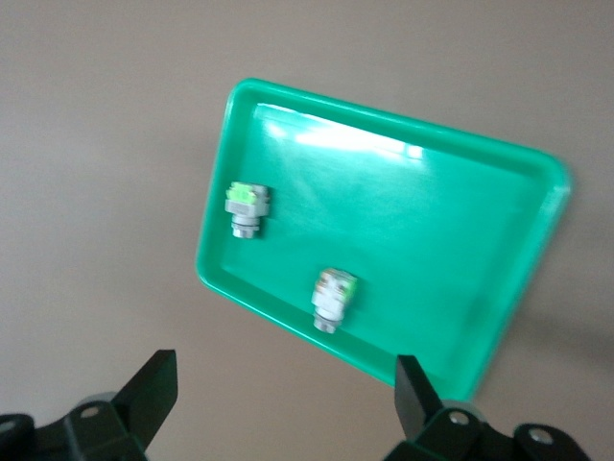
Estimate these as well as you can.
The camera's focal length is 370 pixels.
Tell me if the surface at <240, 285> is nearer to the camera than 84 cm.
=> Yes.
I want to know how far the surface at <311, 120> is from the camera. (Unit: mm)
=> 395 mm.
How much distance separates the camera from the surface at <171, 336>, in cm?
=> 53.5 cm.
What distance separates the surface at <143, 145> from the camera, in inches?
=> 19.8 in.
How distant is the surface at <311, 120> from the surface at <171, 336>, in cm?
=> 36.4 cm.
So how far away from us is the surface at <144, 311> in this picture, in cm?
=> 55.2 cm.
